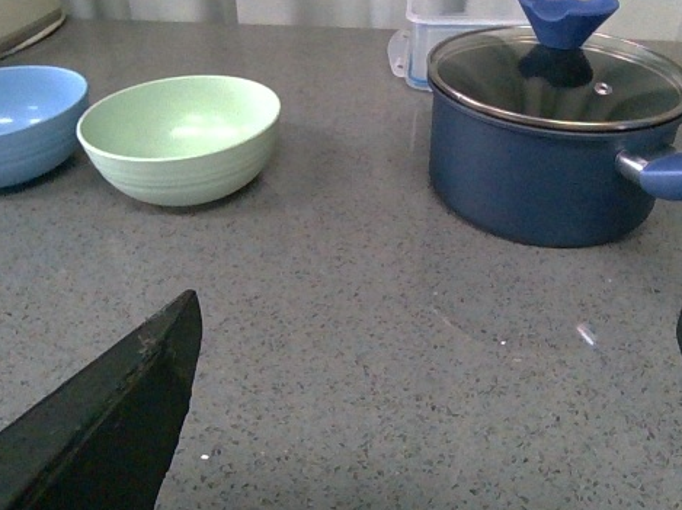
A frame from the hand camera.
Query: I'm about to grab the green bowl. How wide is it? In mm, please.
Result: 126 millimeters.
